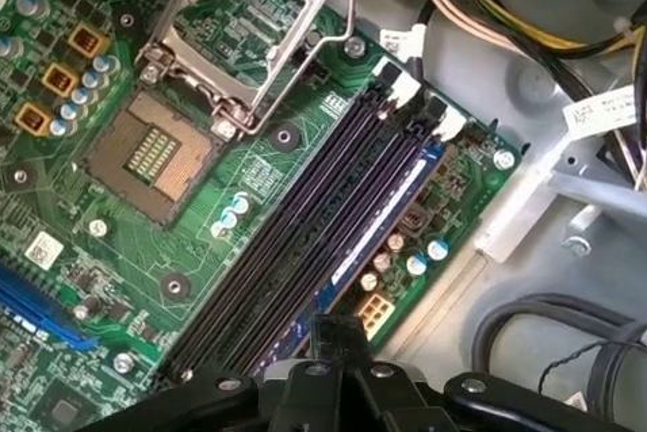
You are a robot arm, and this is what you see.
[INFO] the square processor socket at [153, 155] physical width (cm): 4.0
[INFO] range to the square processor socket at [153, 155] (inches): 8.2
